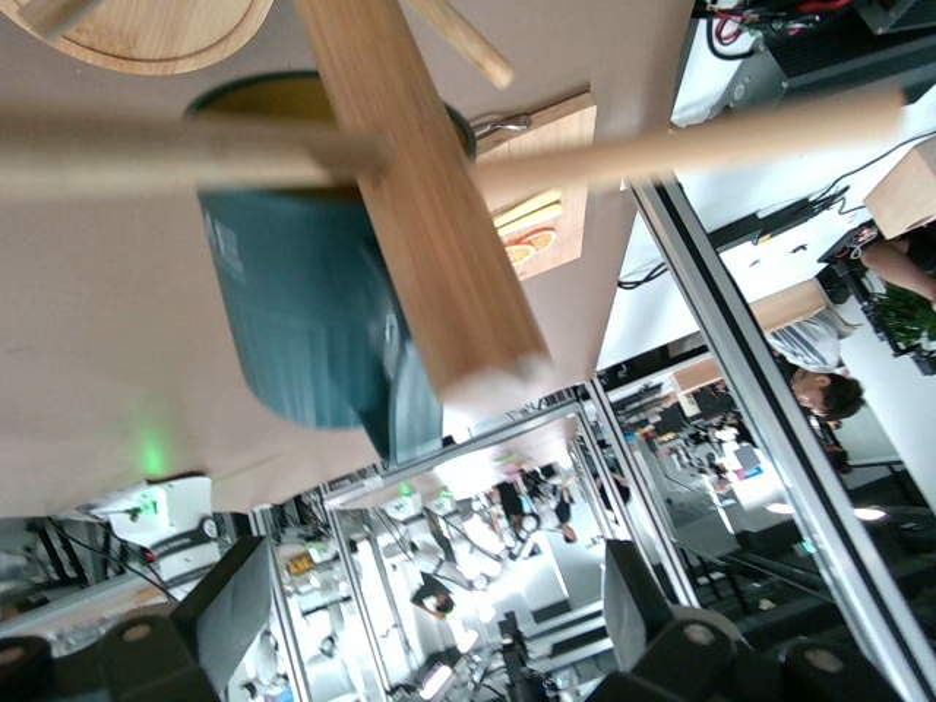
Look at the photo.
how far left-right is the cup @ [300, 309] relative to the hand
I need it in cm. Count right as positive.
-3.2
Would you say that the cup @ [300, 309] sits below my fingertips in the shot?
nope
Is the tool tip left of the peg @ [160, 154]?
nope
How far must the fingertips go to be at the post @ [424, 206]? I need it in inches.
4.2
